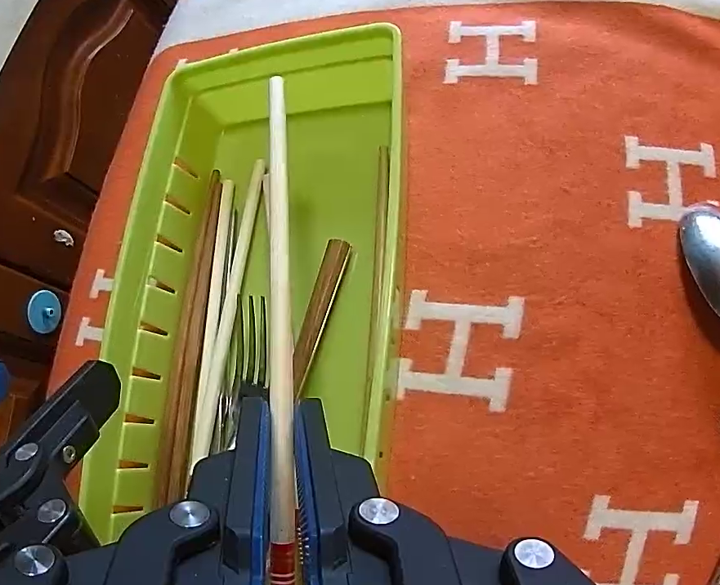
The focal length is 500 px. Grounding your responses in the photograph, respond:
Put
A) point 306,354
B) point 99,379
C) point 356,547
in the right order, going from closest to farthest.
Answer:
point 356,547, point 99,379, point 306,354

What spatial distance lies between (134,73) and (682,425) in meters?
0.544

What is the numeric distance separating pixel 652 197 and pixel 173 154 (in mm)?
222

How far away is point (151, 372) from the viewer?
0.689ft

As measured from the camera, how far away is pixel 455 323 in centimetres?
19.8

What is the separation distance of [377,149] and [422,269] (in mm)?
63

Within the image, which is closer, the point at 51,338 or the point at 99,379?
the point at 99,379

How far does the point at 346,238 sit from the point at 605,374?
0.123m

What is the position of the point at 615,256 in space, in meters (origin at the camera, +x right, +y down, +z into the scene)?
(0.105, -0.014, 0.187)

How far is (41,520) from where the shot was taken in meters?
0.082

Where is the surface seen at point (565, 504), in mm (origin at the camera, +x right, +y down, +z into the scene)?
(79, 78, 165)

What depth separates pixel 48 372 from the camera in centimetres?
37.0

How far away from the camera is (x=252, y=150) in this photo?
0.820 ft

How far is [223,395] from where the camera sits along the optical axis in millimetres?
213

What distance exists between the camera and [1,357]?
32.0 cm

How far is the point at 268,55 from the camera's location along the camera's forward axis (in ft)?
0.705

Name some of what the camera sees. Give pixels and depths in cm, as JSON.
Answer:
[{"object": "cream chopstick", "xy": [277, 223], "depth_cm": 14.8}]

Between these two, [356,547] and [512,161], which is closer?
[356,547]
